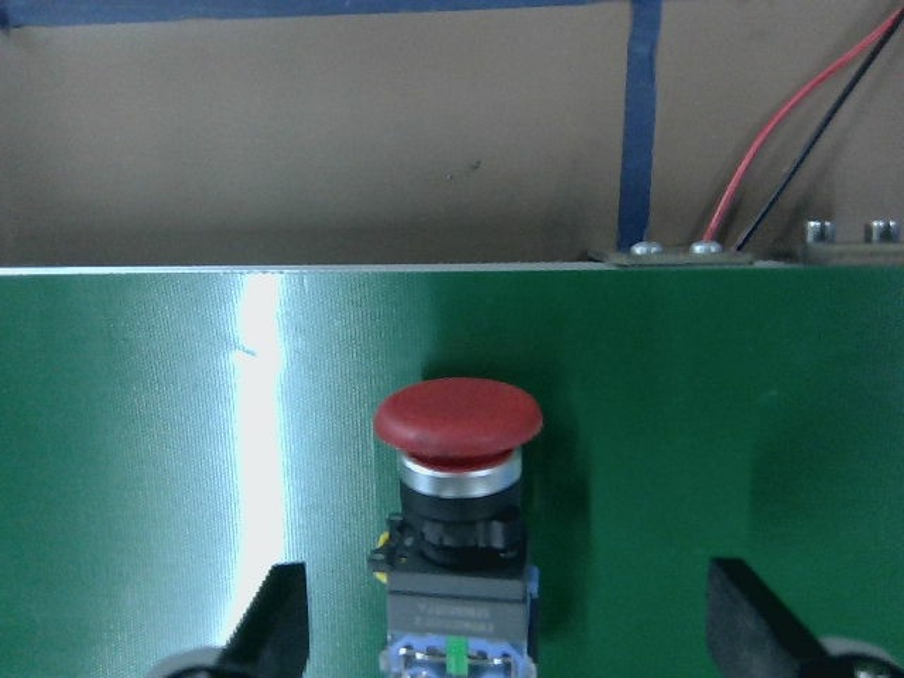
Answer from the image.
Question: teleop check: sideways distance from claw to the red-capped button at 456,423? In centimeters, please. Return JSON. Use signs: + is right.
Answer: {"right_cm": -1.1}

